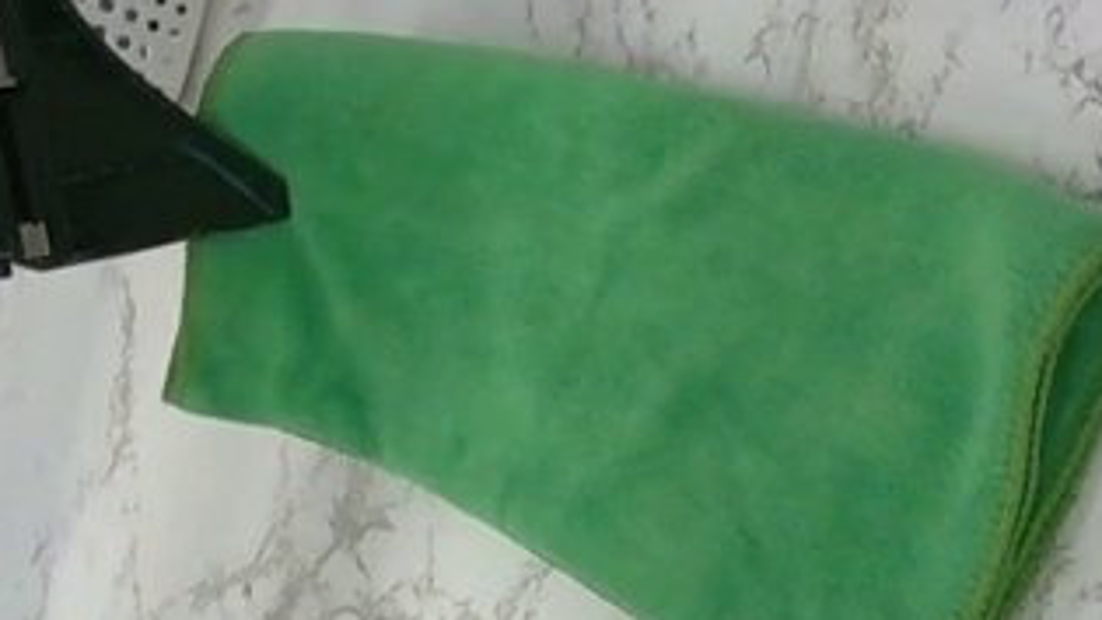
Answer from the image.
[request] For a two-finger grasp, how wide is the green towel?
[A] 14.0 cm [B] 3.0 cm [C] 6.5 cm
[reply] A
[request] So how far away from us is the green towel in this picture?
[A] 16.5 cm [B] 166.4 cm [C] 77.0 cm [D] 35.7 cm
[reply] D
